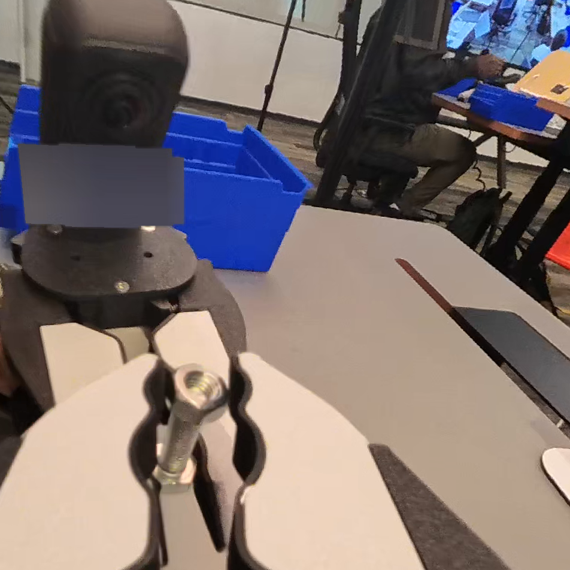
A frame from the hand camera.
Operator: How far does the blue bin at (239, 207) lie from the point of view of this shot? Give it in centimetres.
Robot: About 50.3 centimetres
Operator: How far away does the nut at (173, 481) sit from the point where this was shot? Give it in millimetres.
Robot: About 140 millimetres
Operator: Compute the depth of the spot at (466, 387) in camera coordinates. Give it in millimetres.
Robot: About 479 millimetres
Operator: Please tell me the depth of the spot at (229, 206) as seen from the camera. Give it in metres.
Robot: About 0.499 metres
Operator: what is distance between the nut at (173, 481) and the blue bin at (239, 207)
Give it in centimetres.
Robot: About 38.6 centimetres
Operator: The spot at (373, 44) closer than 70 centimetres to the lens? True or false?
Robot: False
